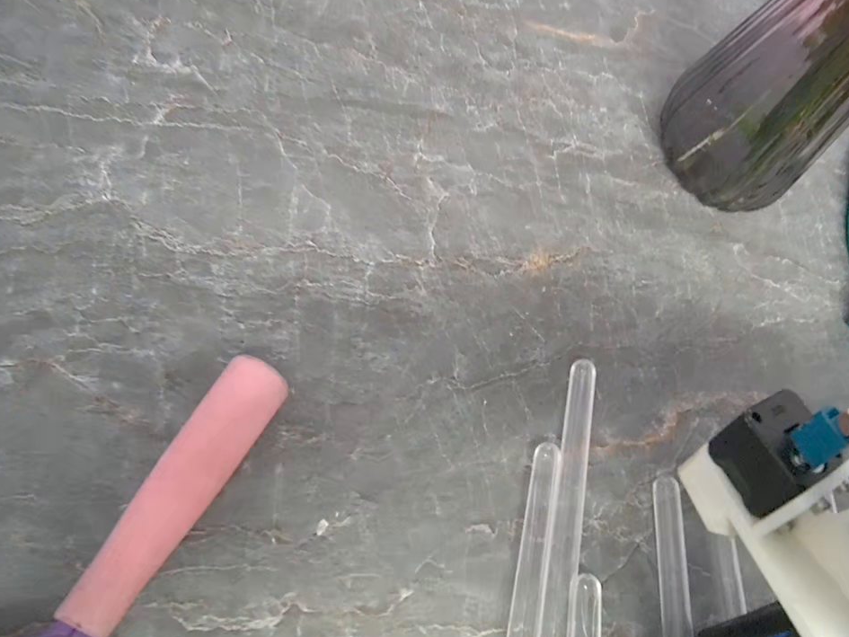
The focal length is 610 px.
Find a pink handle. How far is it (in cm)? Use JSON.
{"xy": [216, 438], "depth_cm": 22.3}
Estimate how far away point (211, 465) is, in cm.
22.1
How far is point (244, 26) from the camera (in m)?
0.313
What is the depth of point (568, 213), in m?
0.359
